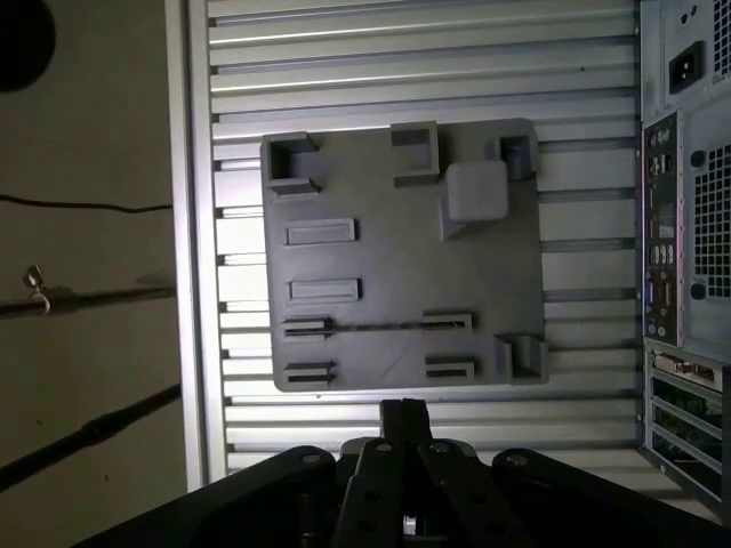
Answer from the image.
greater camera distance (the point at (677, 282), the point at (459, 314)): The point at (459, 314)
the case at (685, 228) depth value: 29cm
nearer of the point at (693, 372) and the point at (613, 164): The point at (693, 372)
the point at (318, 123) camera distance: 37cm
camera-to-point at (231, 148) distance: 37cm
